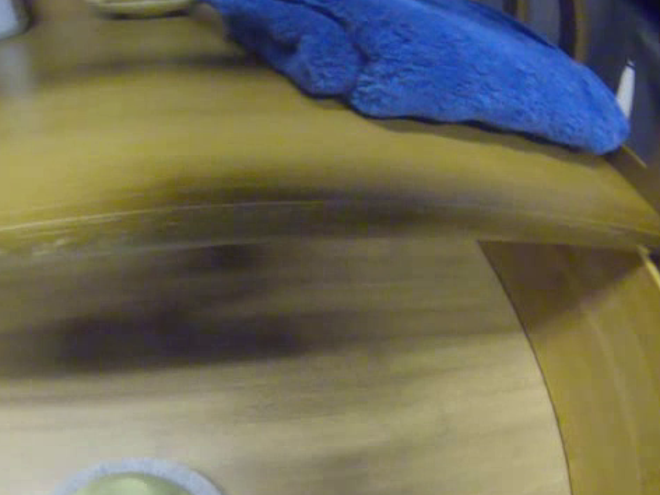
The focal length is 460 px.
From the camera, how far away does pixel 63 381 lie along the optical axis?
0.179 meters

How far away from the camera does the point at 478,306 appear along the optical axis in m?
0.302

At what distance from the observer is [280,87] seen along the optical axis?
177 millimetres

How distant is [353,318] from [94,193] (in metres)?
0.182

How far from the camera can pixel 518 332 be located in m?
0.299

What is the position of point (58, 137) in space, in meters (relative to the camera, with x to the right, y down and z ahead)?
(-0.079, -0.045, 0.124)

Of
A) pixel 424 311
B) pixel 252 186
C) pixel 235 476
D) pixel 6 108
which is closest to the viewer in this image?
pixel 252 186

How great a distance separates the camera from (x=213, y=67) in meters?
0.189

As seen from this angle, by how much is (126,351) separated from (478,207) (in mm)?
177

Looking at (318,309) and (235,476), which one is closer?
(235,476)

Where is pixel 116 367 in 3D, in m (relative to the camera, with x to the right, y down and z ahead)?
(-0.101, 0.065, 0.194)

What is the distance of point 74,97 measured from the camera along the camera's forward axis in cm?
15.1

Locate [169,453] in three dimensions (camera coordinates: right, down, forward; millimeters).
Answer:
(-65, 102, 169)

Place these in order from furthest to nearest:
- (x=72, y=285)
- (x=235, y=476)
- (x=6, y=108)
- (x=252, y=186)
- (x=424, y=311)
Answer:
(x=424, y=311)
(x=72, y=285)
(x=235, y=476)
(x=6, y=108)
(x=252, y=186)

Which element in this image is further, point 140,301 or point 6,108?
point 140,301

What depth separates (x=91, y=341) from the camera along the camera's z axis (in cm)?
20.0

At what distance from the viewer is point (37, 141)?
0.121 metres

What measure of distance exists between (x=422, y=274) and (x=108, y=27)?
0.276 metres

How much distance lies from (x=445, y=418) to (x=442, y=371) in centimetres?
3.2

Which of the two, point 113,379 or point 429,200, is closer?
point 429,200

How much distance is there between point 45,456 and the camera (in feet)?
0.485

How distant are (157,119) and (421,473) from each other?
0.207 metres

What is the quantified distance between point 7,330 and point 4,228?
145 mm
